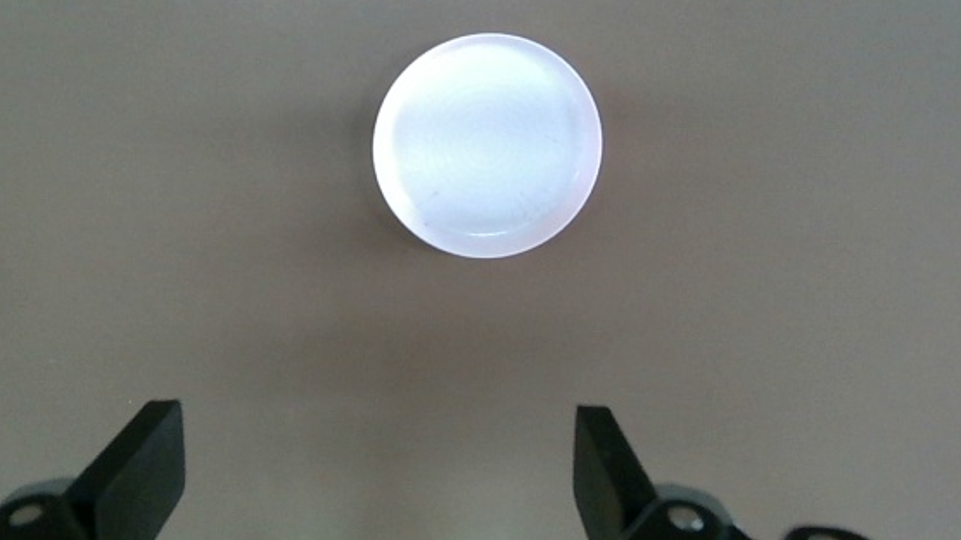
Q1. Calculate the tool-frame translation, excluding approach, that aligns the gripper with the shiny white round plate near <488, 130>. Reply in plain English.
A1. Correction is 6.3 cm to the right and 5.3 cm up.

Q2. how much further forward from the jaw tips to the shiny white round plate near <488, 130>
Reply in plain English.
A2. About 39.7 cm.

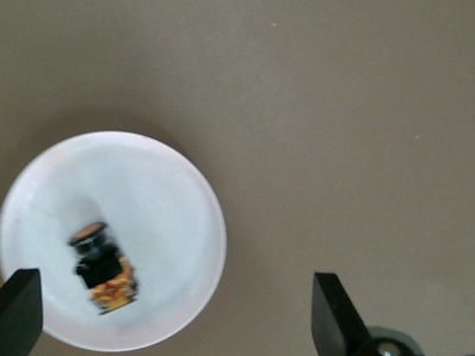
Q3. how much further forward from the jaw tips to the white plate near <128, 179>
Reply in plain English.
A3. About 22.6 cm.

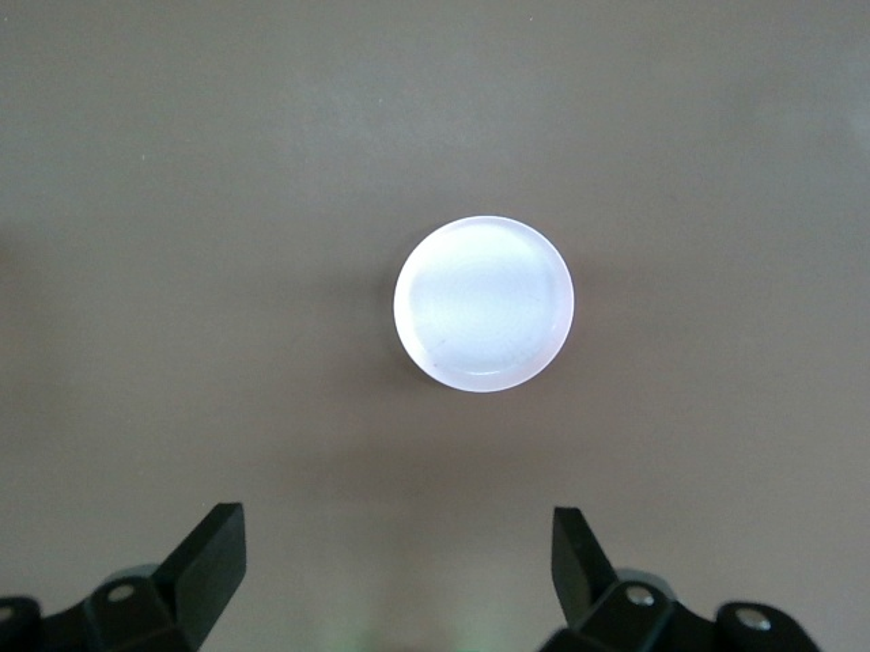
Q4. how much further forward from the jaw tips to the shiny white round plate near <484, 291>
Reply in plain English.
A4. About 39.7 cm.

